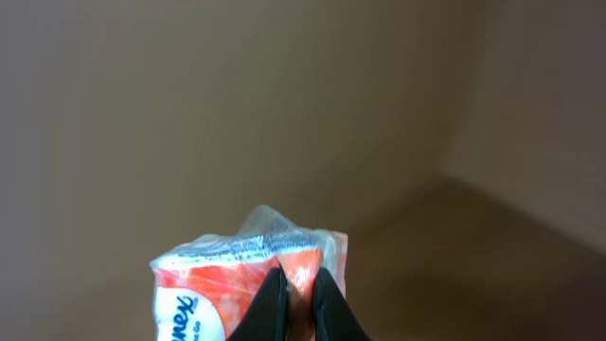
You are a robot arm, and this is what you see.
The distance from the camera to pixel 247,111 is twenty-five centimetres.
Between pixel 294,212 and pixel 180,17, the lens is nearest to pixel 180,17.
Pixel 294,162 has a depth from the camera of thirty-one centimetres.
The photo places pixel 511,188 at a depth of forty-four centimetres.
